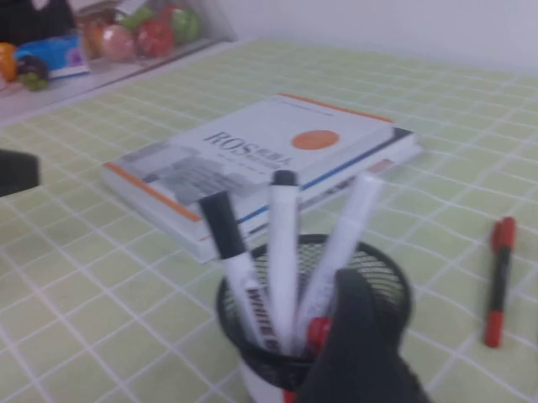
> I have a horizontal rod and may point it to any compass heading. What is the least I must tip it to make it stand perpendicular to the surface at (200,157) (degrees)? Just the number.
89
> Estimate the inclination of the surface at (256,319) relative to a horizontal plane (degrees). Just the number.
60
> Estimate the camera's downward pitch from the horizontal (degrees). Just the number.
30
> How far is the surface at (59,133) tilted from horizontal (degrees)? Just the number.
0
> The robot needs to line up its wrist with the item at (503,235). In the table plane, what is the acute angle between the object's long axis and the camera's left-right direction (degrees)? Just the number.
64
